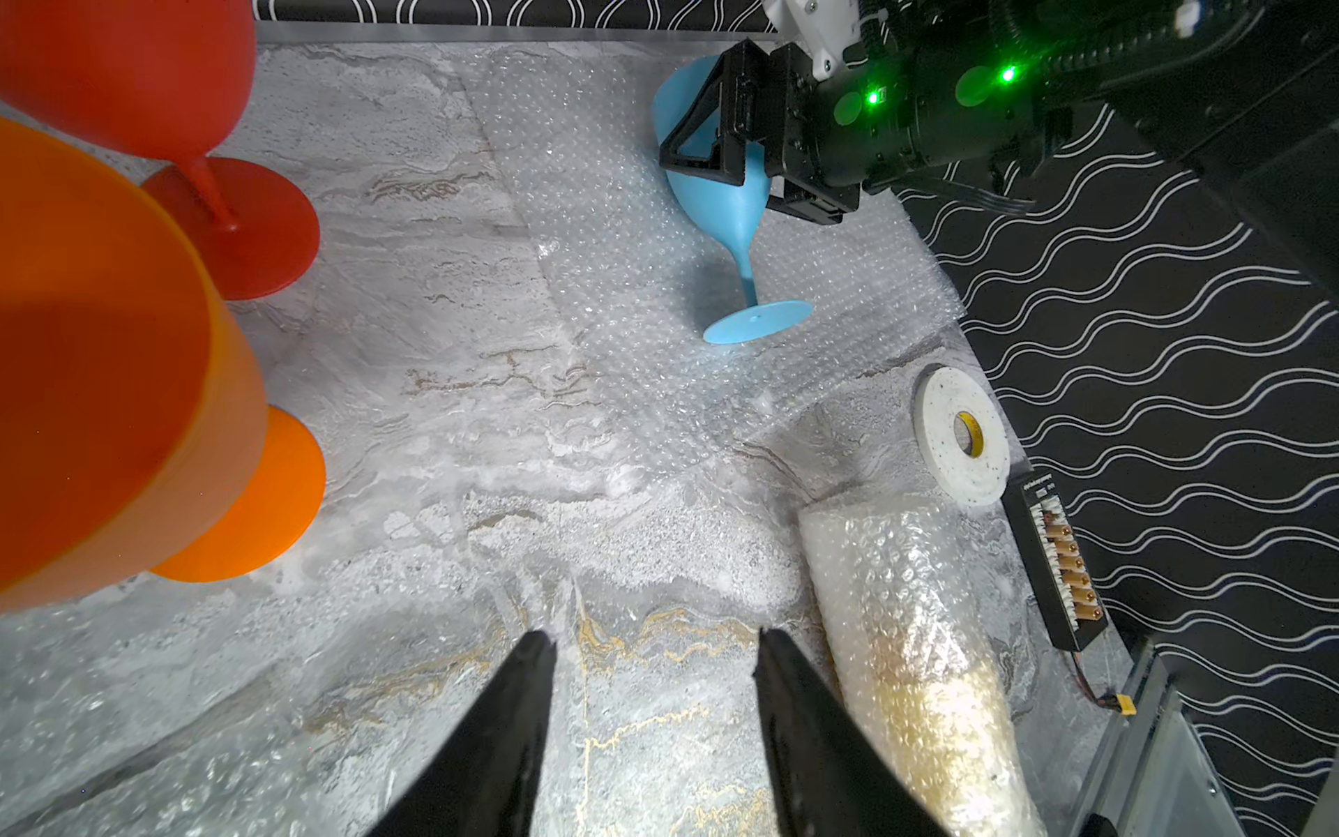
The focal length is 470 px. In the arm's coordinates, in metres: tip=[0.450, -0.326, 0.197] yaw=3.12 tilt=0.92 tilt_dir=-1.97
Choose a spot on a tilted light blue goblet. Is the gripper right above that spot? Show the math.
Tilted light blue goblet: pixel (724, 210)
Going straight down, the gripper lands at: (510, 616)
Gap right in the image ≈ 0.105 m
Gap up in the image ≈ 0.239 m
Image right, in the arm's axes = (cos(yaw), sin(yaw)) = (cos(3.12), sin(3.12)) = (-1.000, 0.022)
Image up, in the arm's axes = (-sin(yaw), cos(yaw)) = (-0.022, -1.000)
Move = gap right × image right + gap up × image up = 0.105 × (-1.000, 0.022) + 0.239 × (-0.022, -1.000) = (-0.110, -0.237) m
New position = tip + move = (0.450, -0.326) + (-0.110, -0.237) = (0.340, -0.563) m
Distance to move = √((-0.110)² + (-0.237)²) = 0.261 m
Lined up (within 0.02 m)? 0.261 ≥ 0.02, so no
